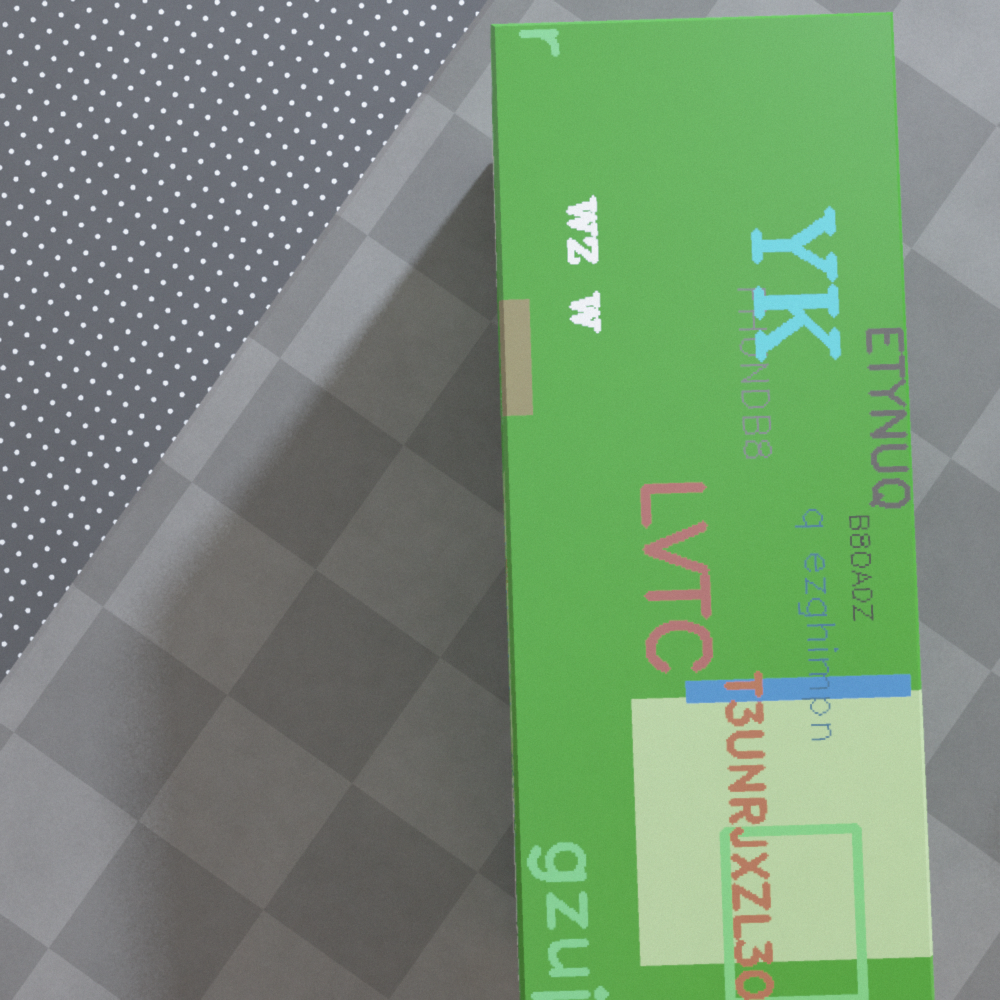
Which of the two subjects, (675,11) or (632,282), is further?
(675,11)

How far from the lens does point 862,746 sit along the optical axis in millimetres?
187

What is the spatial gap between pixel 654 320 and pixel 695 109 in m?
0.038

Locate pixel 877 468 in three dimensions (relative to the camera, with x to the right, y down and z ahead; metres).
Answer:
(0.066, -0.006, 0.188)

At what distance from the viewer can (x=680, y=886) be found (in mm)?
186

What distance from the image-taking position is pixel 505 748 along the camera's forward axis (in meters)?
0.256

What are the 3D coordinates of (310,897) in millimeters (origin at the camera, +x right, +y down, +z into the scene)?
(-45, 94, 255)

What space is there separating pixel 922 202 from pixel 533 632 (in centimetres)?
15.3

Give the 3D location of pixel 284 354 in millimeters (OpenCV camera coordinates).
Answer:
(-52, -35, 259)

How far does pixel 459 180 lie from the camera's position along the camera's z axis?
260 mm

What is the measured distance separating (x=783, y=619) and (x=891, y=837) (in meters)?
0.042

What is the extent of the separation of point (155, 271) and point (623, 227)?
0.766m

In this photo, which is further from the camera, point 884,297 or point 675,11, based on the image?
point 675,11

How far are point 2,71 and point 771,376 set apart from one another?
89.5 centimetres

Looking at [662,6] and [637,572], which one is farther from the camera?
[662,6]

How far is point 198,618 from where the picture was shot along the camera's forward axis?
0.257 m

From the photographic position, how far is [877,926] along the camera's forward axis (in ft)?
0.610

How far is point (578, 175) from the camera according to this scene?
0.623ft

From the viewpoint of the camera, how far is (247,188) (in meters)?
0.882

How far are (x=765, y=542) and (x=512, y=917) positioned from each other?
0.121 meters

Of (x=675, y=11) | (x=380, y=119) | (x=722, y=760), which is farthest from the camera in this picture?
(x=380, y=119)

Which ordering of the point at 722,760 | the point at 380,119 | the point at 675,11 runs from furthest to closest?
the point at 380,119 > the point at 675,11 > the point at 722,760

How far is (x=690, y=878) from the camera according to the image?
0.611 feet
